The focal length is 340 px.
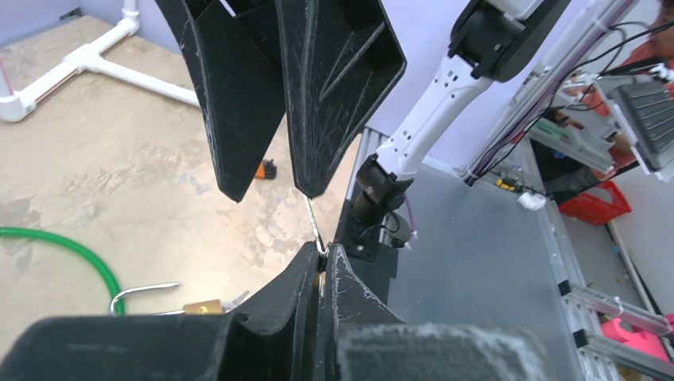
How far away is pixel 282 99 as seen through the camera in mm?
186

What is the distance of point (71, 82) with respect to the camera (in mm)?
636

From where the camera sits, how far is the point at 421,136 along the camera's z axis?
0.510m

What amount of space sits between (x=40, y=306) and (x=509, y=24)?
0.647 metres

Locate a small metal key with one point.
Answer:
[315, 228]

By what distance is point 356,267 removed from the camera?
588mm

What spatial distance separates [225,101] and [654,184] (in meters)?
3.317

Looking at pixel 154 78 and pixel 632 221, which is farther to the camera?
pixel 632 221

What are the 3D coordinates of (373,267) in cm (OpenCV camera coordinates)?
(5.5, 13.0, 59.9)

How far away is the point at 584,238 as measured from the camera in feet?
8.126

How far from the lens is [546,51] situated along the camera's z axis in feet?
2.314

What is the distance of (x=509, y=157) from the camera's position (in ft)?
3.423

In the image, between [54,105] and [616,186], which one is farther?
[616,186]

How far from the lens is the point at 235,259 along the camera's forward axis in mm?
525

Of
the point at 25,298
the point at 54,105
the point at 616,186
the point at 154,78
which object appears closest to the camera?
the point at 25,298

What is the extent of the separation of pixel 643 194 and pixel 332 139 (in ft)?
10.866

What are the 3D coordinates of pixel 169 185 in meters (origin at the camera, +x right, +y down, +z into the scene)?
(-0.288, -0.014, 0.568)

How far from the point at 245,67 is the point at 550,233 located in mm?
926
